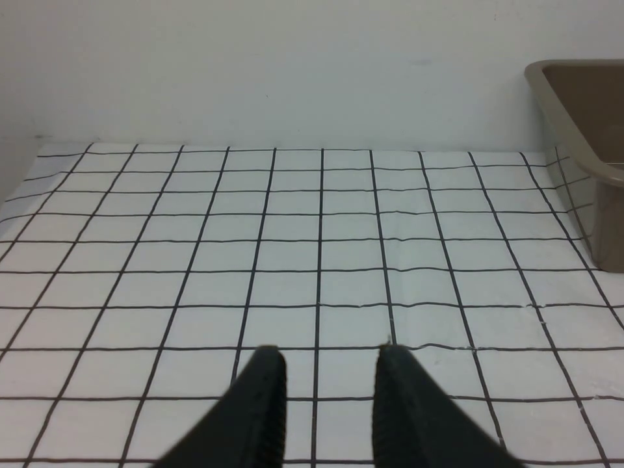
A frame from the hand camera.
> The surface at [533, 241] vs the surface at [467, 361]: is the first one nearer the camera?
nope
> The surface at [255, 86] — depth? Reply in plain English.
From the viewpoint of this photo, the surface at [255, 86] is 566 mm away.
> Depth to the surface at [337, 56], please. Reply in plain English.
From the look of it, the surface at [337, 56] is 544 mm from the camera.
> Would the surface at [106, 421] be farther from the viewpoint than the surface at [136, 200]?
nope
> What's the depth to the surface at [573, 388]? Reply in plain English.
The image puts the surface at [573, 388] at a depth of 338 mm.
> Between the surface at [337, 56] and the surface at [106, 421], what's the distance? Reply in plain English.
The surface at [106, 421] lies at a distance from the surface at [337, 56] of about 372 mm.
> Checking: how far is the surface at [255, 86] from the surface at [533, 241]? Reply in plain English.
The distance of the surface at [255, 86] from the surface at [533, 241] is about 292 mm.
